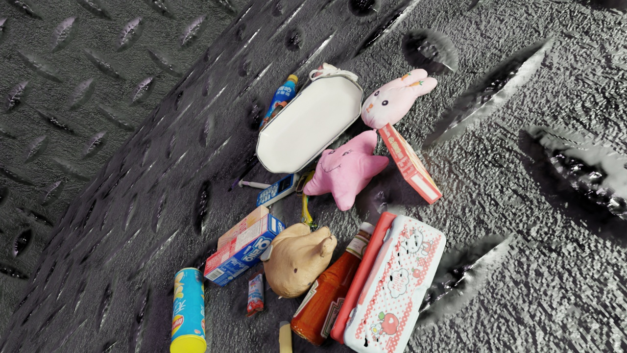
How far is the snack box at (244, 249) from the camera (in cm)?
97.5
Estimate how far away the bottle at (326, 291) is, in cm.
71.3
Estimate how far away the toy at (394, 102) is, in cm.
89.8
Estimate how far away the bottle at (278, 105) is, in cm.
128.2
